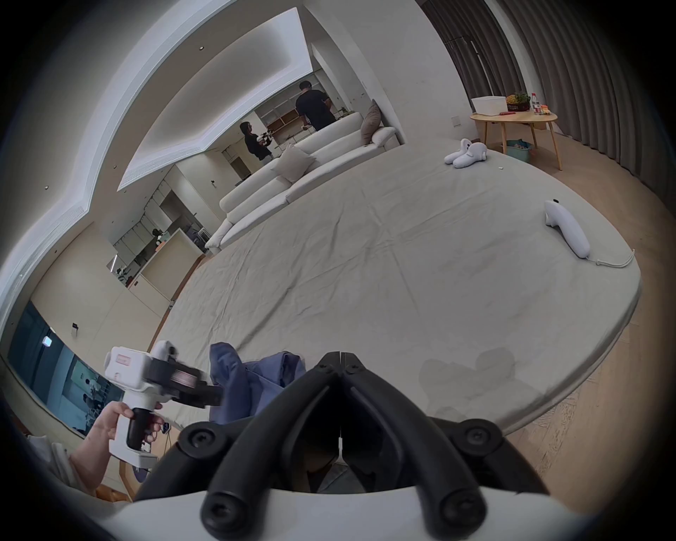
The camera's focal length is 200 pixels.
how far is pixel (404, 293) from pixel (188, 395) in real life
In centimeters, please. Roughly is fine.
38 cm.
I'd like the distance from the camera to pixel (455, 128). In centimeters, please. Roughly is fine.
138 cm.
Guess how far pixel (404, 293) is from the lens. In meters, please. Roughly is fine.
0.33 m.
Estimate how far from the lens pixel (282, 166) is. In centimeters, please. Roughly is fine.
220 cm.
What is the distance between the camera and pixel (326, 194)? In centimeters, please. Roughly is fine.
89 cm.
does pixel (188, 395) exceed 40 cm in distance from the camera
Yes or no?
No.
